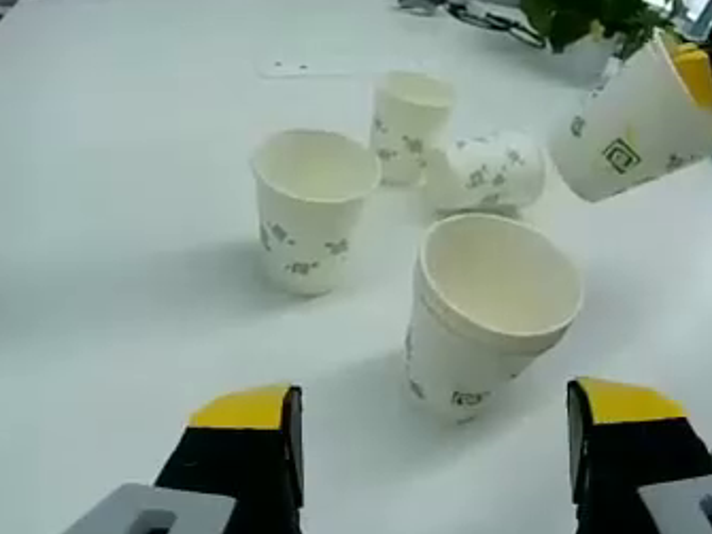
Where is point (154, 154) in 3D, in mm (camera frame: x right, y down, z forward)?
(-186, -92, 371)

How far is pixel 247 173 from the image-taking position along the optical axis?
373 mm

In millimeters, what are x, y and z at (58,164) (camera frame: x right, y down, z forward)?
(-274, -74, 335)

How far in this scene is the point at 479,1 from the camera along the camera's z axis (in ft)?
4.092

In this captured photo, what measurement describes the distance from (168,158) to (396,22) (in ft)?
2.190

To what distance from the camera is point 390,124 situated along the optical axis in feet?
1.167

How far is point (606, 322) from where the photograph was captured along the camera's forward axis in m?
0.302

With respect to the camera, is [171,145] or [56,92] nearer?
[171,145]

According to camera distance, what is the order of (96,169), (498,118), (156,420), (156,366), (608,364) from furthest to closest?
(498,118)
(96,169)
(608,364)
(156,366)
(156,420)

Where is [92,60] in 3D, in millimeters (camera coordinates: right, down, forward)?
(-375, -252, 491)

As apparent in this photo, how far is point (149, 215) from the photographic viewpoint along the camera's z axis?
1.033 feet

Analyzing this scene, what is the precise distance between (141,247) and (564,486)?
0.302 meters

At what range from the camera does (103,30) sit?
0.578m

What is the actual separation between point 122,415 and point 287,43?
23.25 inches

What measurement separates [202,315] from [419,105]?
0.222m

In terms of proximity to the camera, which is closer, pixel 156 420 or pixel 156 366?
pixel 156 420

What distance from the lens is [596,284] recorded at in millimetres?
332

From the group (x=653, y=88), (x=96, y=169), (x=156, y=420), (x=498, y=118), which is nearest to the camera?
(x=653, y=88)

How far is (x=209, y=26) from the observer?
2.117 feet

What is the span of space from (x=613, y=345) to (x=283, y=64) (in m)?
0.516

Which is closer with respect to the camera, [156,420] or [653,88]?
[653,88]

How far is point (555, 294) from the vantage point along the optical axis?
193 mm

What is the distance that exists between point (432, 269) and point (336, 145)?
111 mm
